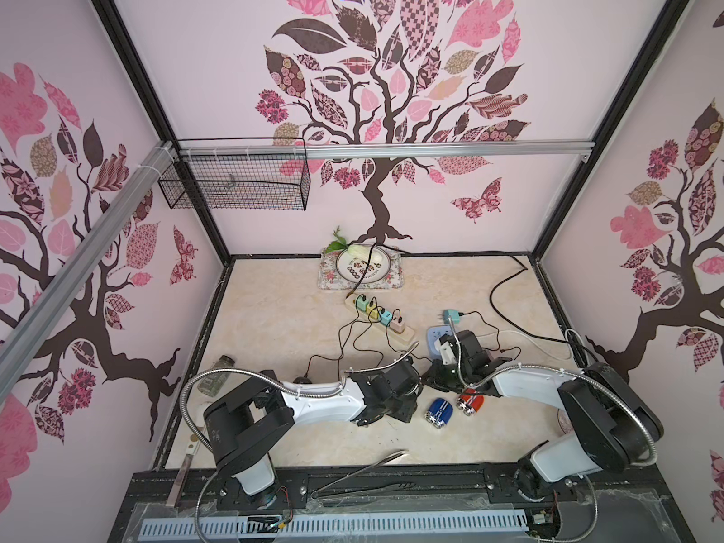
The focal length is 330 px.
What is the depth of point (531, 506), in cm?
73.4
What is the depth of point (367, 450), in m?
0.808
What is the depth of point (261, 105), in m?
0.859
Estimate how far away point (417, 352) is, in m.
0.982
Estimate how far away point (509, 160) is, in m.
1.009
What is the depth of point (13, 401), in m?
0.528
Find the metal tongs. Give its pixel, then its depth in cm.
(321, 491), 74.0 cm
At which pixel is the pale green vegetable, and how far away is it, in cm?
(356, 250), 118.7 cm
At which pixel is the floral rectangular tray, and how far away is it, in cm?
(329, 277), 115.9 cm
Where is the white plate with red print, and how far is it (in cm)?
(351, 268), 118.2 cm
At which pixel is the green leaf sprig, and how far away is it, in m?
(340, 244), 1.206 m
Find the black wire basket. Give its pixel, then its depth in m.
(232, 173), 0.955 m
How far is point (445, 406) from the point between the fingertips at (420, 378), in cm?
10.1
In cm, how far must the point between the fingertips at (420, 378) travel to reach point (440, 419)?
12.3
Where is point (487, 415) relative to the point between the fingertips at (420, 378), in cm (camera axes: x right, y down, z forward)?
16.8, 8.3, -5.1
